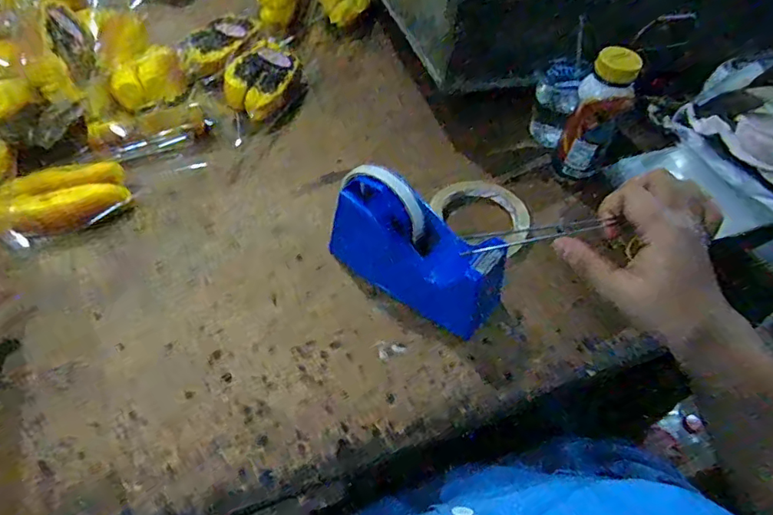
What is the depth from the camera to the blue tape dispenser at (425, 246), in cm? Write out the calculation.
Opposite edges: (336, 201), (499, 303)
True size across the line of sight ~ 16.5 cm
Size in the image = sqrt((499 - 336)**2 + (303 - 201)**2) = 192 px
Focal length ~ 530 px
Depth = focal length * true size / size in the image = 530 * 16.5 / 192 = 45.5 cm
